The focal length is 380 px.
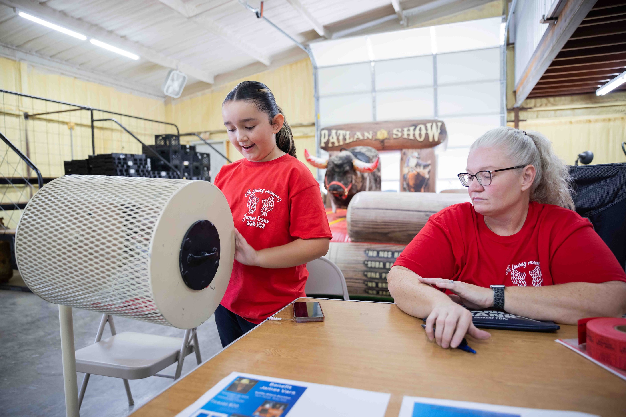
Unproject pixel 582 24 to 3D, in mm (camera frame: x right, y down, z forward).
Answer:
(3101, -2119, 4320)

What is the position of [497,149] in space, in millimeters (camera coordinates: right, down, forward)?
(554, -177, 1129)

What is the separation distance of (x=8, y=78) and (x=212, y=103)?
5.05 meters

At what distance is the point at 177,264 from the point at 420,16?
11150 millimetres

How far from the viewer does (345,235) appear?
2.83 metres

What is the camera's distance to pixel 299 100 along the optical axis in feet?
35.5

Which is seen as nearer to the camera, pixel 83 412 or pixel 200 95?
pixel 83 412

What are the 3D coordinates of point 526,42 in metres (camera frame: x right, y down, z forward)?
(4.04, -3.15, 7.09)

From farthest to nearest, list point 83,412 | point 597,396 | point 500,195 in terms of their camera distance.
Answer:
point 83,412, point 500,195, point 597,396

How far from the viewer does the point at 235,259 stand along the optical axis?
45.8 inches

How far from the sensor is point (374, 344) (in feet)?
2.64

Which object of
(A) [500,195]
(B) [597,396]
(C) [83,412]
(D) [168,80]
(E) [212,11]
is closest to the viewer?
(B) [597,396]

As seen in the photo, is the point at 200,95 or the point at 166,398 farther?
the point at 200,95

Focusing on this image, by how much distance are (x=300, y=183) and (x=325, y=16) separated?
31.2 feet

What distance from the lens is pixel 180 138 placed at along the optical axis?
40.3ft

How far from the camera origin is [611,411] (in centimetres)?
54

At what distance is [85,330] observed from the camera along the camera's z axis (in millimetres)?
3230

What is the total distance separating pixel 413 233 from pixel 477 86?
7.75 m

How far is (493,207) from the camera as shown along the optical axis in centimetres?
112

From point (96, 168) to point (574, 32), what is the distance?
7244 millimetres

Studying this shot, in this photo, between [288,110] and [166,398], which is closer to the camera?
[166,398]

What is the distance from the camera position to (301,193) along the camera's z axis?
46.9 inches

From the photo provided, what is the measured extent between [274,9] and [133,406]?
326 inches
